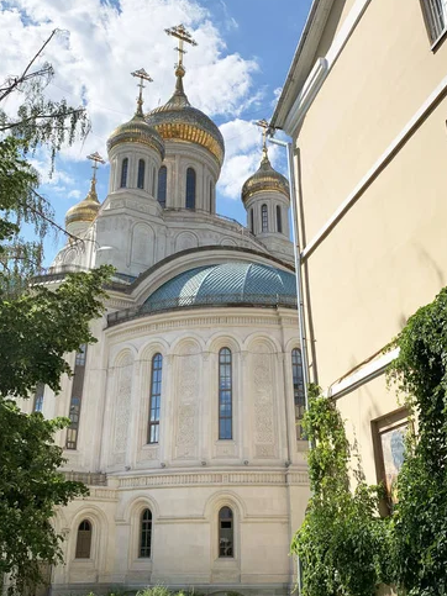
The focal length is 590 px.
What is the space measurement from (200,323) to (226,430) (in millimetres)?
3944

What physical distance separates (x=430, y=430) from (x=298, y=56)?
25.2 ft

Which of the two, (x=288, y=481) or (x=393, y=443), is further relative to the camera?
(x=288, y=481)

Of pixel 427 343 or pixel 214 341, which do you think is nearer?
pixel 427 343

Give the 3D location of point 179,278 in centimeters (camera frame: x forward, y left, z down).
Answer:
(2516, 186, -84)

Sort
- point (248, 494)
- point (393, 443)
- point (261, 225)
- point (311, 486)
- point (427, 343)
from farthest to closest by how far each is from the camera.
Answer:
1. point (261, 225)
2. point (248, 494)
3. point (311, 486)
4. point (393, 443)
5. point (427, 343)

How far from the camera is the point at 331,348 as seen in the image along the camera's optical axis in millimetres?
9446

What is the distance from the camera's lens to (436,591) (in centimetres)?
578

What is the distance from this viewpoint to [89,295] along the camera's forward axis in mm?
8323

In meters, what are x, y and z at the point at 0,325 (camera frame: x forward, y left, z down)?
(7.52, 2.83, 0.34)

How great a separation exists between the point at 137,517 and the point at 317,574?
13.4m

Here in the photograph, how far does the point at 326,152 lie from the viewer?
10.1m

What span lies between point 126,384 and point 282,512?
7.44 meters

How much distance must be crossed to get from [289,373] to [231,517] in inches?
207

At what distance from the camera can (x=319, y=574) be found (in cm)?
803

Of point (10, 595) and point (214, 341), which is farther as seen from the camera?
point (214, 341)

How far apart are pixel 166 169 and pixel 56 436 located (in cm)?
1734

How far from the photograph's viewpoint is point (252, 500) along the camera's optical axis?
1914 cm

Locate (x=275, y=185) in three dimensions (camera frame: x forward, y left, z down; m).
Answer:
(36.70, -3.25, -6.95)

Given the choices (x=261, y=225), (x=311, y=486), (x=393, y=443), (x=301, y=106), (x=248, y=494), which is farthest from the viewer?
(x=261, y=225)

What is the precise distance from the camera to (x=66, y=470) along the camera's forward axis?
20.8 meters

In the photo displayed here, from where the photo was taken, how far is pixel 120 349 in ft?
75.3

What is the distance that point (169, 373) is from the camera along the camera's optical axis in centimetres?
2122
